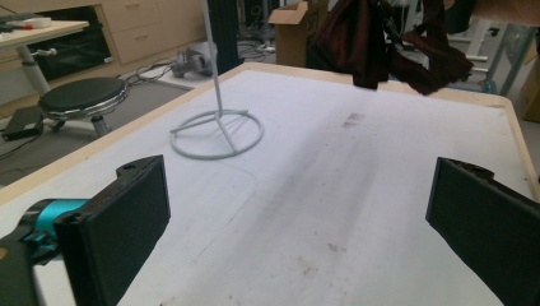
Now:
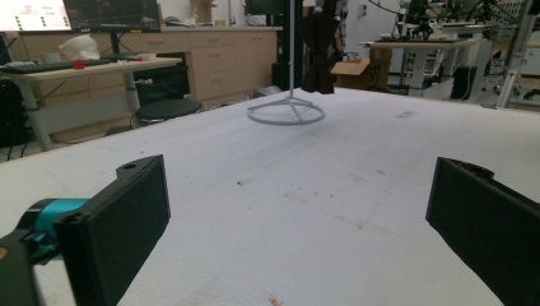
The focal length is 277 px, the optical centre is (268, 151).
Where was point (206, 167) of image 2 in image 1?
hidden
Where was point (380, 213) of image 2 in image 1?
out of view
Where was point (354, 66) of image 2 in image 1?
[292, 14]
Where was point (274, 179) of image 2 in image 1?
[206, 288]
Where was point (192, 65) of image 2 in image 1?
[107, 21]
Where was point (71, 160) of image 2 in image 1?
out of view
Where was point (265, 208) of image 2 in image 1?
out of view
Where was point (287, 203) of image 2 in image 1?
out of view
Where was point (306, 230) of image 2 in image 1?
out of view
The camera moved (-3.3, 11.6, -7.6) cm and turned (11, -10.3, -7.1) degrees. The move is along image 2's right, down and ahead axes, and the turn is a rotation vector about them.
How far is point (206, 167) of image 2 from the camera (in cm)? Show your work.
In image 1: hidden, so can't triangulate
Depth by eye ≈ 30.2 cm
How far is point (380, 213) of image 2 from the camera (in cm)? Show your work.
In image 1: out of view, so can't triangulate
Depth by eye ≈ 22.1 cm
